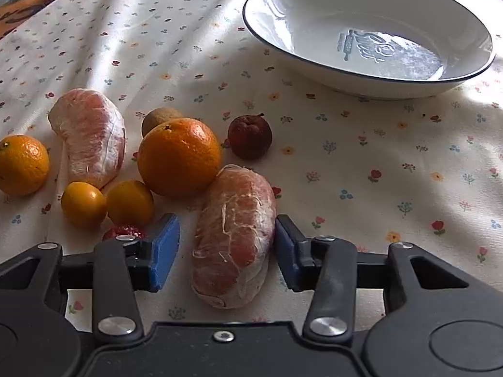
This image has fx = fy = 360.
[INFO] width of the dark red fruit seen at (251, 136) in scene: 2.5 centimeters
[INFO] farthest of the dark red fruit seen at (251, 136) and the peeled pomelo segment seen at (232, 232): the dark red fruit
[INFO] the peeled pomelo segment seen at (232, 232) / the dark red fruit seen at (251, 136) distance: 6.6 centimeters
